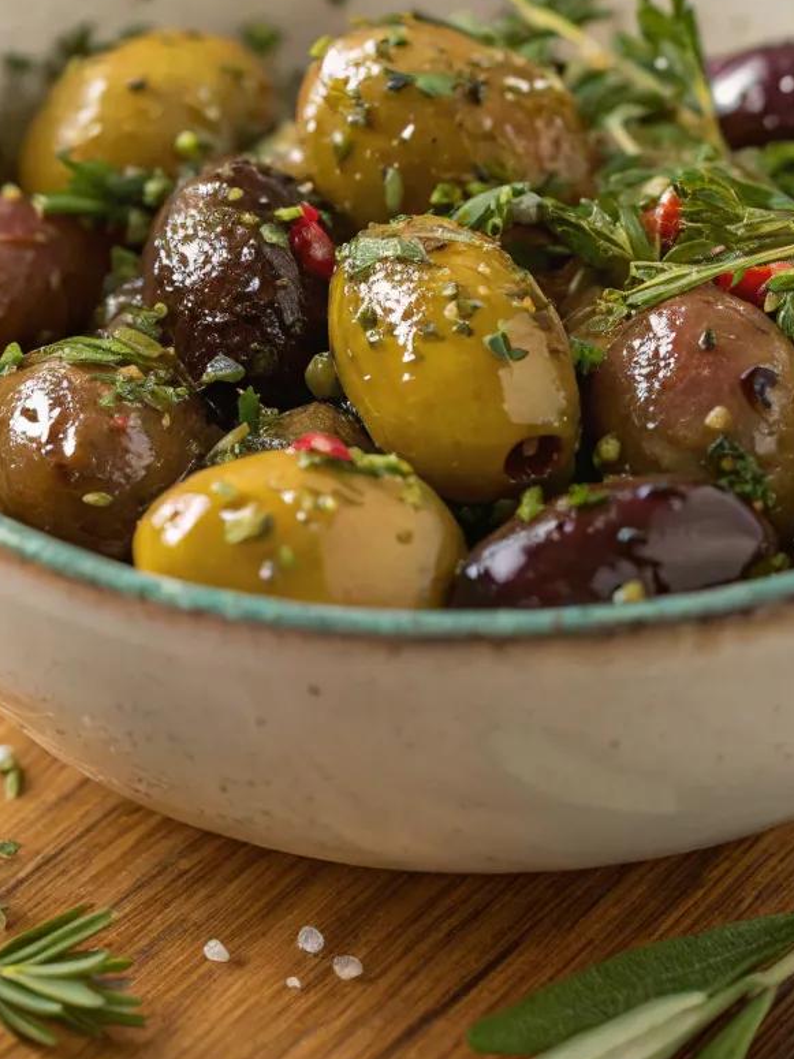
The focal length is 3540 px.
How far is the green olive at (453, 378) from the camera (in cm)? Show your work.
Edge pixels: (453, 223), (454, 504)
Real size ≈ 2.3 cm
Size in pixels = √((454 - 453)² + (504 - 223)²) = 281 px
Depth = focal length · real size / size in pixels = 3540 · 2.3 / 281 = 29.0 cm
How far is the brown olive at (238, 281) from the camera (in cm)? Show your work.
Edge pixels: (265, 166), (265, 401)
Real size ≈ 2.1 cm
Size in pixels = 401 - 166 = 235 px
Depth = focal length · real size / size in pixels = 3540 · 2.1 / 235 = 31.6 cm
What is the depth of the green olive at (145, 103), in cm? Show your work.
Edge pixels: (22, 140), (275, 103)
Real size ≈ 2.5 cm
Size in pixels = √((275 - 22)² + (140 - 103)²) = 256 px
Depth = focal length · real size / size in pixels = 3540 · 2.5 / 256 = 34.6 cm
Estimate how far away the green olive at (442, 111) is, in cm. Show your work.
Edge pixels: (294, 136), (587, 136)
Real size ≈ 2.7 cm
Size in pixels = 587 - 294 = 293 px
Depth = focal length · real size / size in pixels = 3540 · 2.7 / 293 = 32.6 cm
